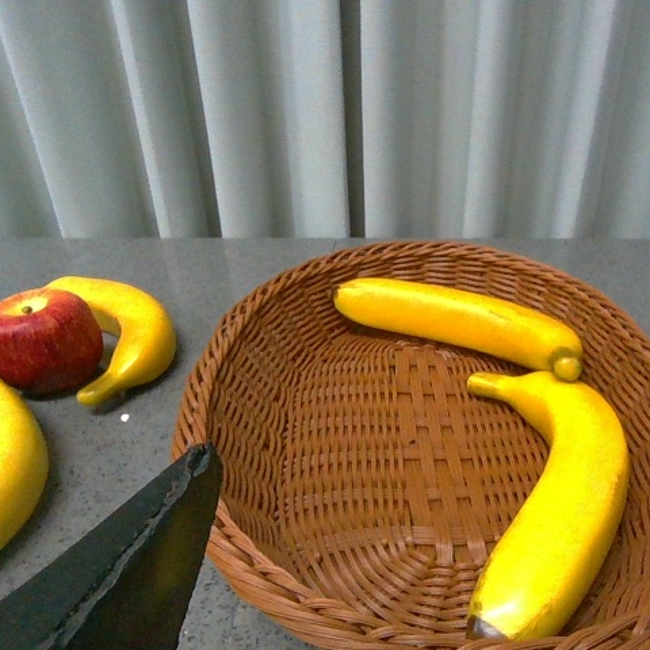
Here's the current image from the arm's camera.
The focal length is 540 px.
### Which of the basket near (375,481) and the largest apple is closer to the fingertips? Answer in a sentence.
For the largest apple versus the basket, the item nearer the tool tip is the basket.

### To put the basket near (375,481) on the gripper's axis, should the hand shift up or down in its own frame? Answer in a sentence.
To aim directly at the basket near (375,481), the end effector must shift, in its own frame, down.

